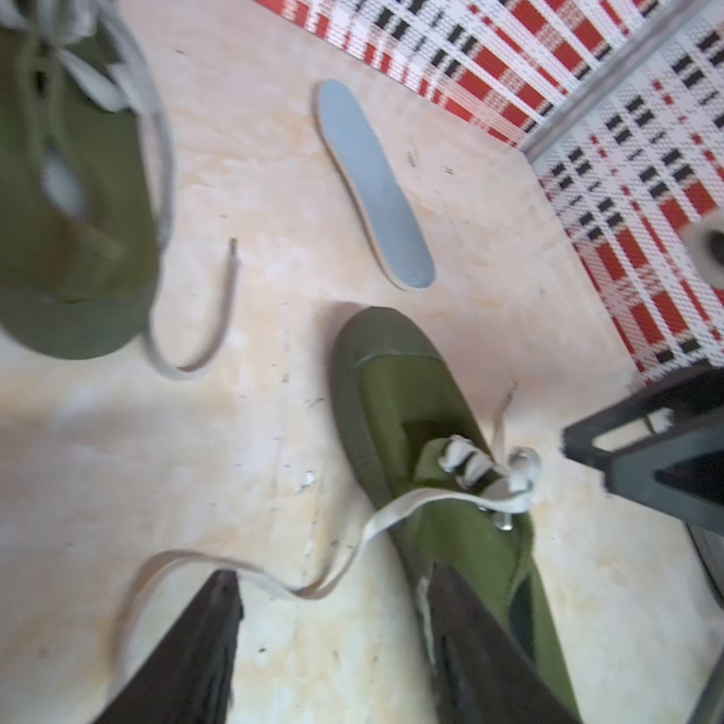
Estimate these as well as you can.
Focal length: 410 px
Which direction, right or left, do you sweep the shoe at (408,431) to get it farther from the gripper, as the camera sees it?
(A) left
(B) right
(B) right
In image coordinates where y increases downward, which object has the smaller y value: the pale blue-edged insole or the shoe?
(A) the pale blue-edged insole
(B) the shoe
(A) the pale blue-edged insole
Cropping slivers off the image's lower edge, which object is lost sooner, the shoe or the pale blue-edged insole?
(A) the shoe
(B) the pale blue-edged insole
(A) the shoe
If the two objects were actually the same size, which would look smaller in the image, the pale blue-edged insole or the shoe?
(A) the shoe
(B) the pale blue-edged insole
(B) the pale blue-edged insole
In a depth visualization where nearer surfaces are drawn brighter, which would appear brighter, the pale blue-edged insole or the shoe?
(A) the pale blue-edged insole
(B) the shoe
(B) the shoe
